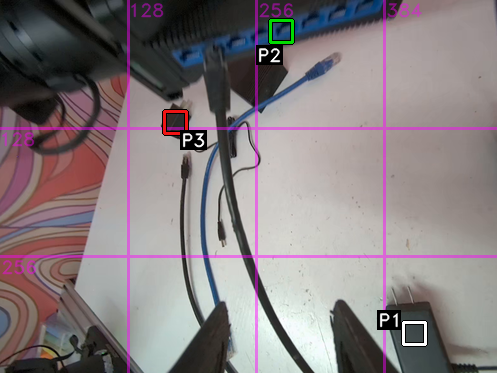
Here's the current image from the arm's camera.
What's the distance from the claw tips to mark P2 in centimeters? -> about 13.7cm
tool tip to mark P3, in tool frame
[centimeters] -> 18.0cm left, 1.4cm up, 34.3cm forward
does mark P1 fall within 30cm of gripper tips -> yes
